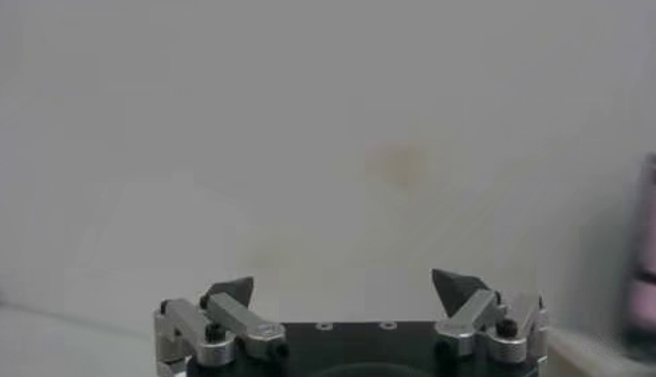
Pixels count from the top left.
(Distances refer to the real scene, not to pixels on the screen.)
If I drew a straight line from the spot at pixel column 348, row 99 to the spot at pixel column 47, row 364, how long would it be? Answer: roughly 0.488 meters
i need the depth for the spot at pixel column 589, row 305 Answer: roughly 0.672 meters
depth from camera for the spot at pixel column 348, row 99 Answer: roughly 0.621 meters
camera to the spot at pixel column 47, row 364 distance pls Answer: roughly 0.495 meters
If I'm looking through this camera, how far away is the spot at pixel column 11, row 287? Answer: roughly 0.597 meters
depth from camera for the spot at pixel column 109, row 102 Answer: roughly 0.598 meters
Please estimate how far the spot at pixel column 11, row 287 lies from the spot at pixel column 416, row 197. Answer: roughly 0.574 meters
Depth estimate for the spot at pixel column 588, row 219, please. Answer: roughly 0.663 meters
